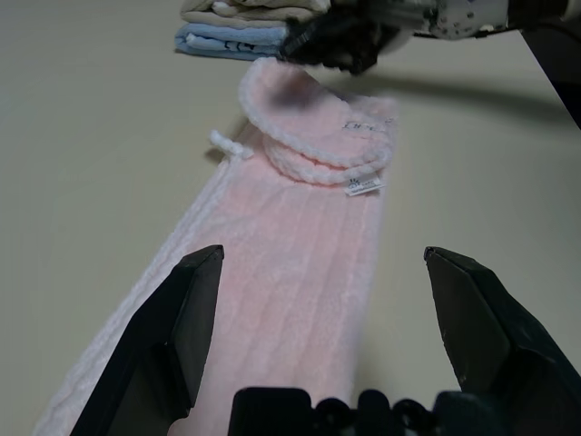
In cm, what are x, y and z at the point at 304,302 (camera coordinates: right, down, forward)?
(0.8, 4.5, 19.9)

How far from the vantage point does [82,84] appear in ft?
1.354

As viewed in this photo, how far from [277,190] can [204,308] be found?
0.160 metres

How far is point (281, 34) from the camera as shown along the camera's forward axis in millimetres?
417

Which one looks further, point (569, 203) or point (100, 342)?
point (569, 203)

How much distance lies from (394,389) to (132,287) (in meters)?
0.155

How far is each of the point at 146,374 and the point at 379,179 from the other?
223 mm

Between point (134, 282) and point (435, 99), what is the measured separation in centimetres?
33.6

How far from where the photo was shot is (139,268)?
22.1 cm

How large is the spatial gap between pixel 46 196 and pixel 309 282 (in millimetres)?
216

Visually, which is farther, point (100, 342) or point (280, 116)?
point (280, 116)

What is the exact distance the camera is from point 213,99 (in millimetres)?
380

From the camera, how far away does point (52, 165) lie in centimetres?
30.0

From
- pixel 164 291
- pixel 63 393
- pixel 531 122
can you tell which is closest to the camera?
pixel 164 291

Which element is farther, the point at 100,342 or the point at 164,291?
the point at 100,342

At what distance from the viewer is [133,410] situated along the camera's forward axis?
68 millimetres

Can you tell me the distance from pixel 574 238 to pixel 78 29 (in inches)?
27.42

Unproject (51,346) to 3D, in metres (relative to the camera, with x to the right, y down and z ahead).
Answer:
(-0.126, 0.066, 0.186)

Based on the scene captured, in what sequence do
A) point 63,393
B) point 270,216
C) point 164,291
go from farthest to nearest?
point 270,216
point 63,393
point 164,291

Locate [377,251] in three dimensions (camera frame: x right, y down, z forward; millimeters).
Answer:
(55, 19, 228)

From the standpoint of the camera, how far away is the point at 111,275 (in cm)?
21.8

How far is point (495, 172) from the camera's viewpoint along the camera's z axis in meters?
0.286

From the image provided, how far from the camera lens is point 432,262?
11.5 cm
